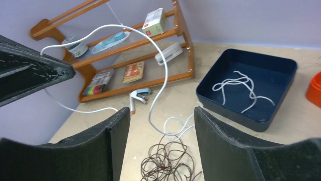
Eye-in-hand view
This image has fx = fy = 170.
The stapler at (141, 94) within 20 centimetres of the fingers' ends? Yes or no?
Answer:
No
